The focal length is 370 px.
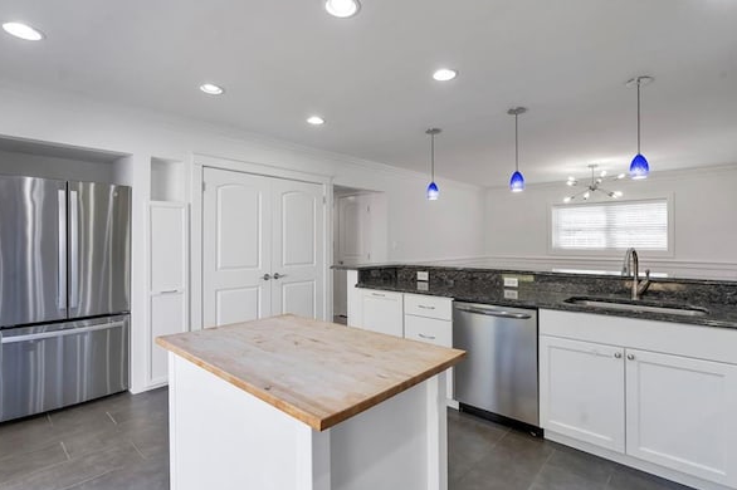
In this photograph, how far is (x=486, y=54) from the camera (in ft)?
7.29

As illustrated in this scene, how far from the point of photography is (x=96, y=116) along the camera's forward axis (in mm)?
2976

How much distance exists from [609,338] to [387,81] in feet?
7.08

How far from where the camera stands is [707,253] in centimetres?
573

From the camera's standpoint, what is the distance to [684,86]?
8.68ft

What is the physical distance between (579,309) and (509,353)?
555 mm

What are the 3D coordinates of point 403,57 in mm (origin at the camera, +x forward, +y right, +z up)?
(2252, 213, 1155)

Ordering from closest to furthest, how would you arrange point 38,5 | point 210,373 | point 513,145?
point 210,373 < point 38,5 < point 513,145

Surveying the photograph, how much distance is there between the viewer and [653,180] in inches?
242

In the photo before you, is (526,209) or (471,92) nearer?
(471,92)

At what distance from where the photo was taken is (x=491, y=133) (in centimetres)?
388

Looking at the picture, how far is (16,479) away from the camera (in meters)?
2.08

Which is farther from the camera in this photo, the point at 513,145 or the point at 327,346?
the point at 513,145

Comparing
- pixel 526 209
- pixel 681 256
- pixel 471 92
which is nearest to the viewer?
pixel 471 92

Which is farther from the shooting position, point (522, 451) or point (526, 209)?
point (526, 209)

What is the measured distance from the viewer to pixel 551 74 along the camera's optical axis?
2.48 metres

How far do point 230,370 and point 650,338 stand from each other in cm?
210

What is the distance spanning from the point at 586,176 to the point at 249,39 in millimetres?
6225

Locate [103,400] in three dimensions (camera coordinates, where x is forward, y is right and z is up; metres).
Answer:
(3.11, -2.16, -1.27)

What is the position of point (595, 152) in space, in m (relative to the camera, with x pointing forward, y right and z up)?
(4.65, 2.88, 1.18)

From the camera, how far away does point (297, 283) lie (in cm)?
435

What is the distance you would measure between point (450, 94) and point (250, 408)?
8.38 feet

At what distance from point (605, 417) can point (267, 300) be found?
317 centimetres
